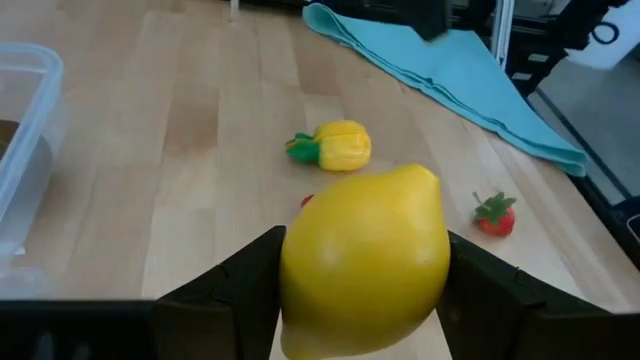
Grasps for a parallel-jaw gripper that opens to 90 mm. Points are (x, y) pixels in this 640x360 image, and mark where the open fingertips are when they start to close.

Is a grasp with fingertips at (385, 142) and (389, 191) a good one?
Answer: No

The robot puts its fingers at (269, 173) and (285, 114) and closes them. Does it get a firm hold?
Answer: No

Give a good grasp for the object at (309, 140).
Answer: [[308, 131], [328, 182]]

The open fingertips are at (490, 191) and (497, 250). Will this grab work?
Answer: Yes

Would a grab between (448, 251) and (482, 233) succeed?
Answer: No

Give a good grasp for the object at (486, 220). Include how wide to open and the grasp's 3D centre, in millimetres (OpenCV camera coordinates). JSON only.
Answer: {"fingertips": [[476, 193], [508, 247]], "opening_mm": 60, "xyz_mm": [165, 35, 315]}

